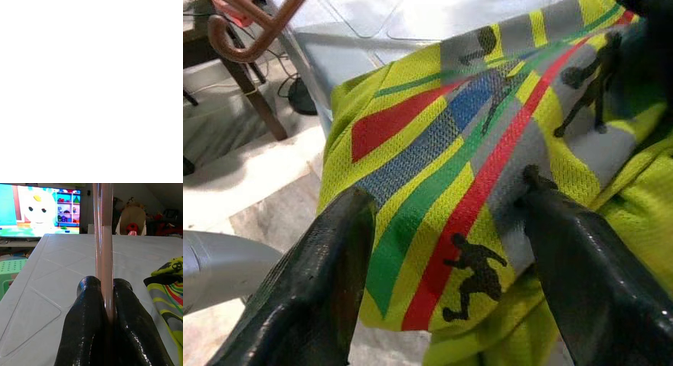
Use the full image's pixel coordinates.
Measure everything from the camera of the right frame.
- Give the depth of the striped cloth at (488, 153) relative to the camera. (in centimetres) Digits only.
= 10.4
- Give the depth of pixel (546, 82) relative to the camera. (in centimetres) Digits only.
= 10.4
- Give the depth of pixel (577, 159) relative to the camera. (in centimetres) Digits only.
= 10.6
